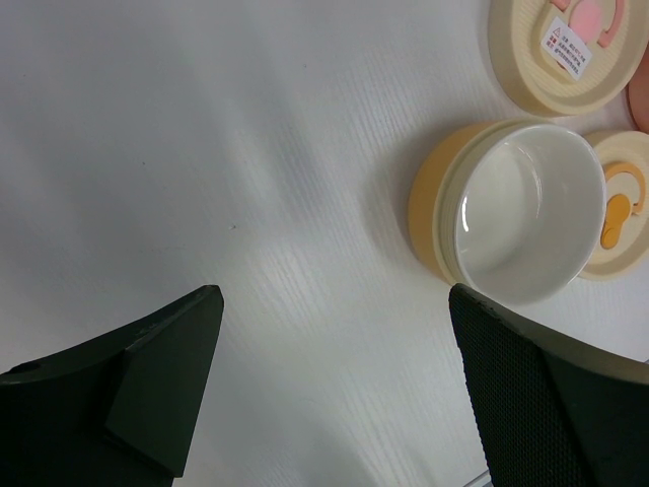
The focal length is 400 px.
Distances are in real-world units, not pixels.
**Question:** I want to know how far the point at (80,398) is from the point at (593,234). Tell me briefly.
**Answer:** My estimate is 0.274 m.

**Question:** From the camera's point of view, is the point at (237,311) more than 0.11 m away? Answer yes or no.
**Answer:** Yes.

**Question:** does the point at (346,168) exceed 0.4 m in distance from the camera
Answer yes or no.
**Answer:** No.

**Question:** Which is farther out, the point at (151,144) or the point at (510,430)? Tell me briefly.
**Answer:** The point at (151,144) is deeper.

